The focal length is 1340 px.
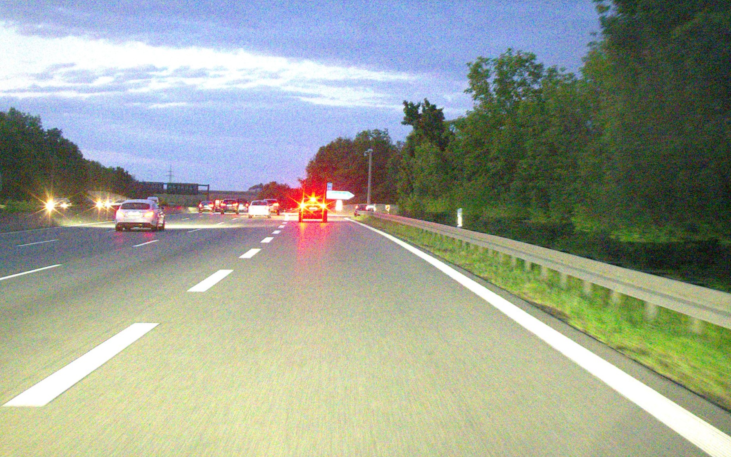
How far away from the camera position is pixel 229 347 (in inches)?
542

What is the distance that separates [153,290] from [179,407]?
12409 millimetres

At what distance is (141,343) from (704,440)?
277 inches

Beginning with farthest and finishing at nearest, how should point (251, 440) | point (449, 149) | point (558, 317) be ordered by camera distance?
point (449, 149)
point (558, 317)
point (251, 440)

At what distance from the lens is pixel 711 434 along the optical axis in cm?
881

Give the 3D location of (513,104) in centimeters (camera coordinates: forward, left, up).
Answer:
(6406, -709, 587)

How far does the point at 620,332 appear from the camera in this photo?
15367mm

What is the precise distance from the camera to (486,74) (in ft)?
216

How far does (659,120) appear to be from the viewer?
2462 cm

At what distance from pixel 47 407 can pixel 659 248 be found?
1631 cm

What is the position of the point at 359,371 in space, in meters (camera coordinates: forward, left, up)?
(11.92, 0.06, -1.26)

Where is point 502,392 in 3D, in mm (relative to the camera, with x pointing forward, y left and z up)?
(10643, -1084, -1291)

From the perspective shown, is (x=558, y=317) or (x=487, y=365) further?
(x=558, y=317)

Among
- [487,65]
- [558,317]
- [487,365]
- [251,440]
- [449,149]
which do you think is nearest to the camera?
[251,440]

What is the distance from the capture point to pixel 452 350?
13563 mm

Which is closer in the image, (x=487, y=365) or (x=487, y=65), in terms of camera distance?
(x=487, y=365)

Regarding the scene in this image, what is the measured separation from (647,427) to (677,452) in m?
0.80

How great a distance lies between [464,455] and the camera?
318 inches

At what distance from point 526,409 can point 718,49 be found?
49.5 feet

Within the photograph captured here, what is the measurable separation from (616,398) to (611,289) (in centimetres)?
949

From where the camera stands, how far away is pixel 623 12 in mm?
26758

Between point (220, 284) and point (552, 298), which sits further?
point (220, 284)

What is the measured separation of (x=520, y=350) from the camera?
44.7 ft
